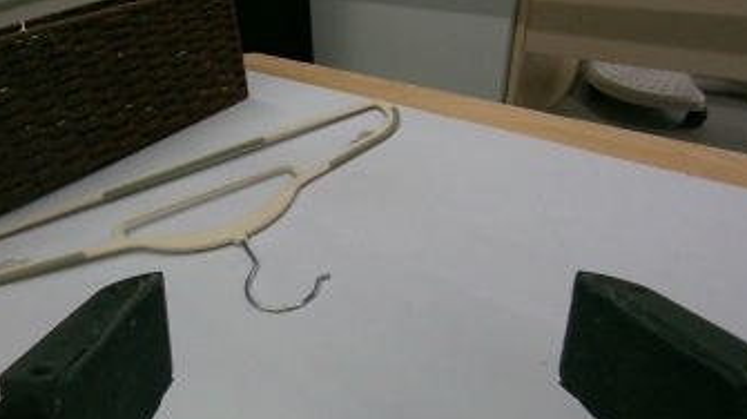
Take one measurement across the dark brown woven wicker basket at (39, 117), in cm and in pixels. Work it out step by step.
Physical size ≈ 12.3 cm
Edge pixels: (13, 29), (59, 185)
Size in the image = sqrt((59 - 13)^2 + (185 - 29)^2) = 163 px
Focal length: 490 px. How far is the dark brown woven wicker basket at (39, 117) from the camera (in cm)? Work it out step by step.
Depth = focal length * physical size / size in the image = 490 * 12.3 / 163 = 37.0 cm
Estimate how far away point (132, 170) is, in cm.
44.2
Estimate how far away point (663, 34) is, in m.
1.17
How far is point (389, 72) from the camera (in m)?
1.61
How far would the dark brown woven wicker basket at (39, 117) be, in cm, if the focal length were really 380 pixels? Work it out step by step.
Depth = focal length * physical size / size in the image = 380 * 12.3 / 163 = 28.7 cm
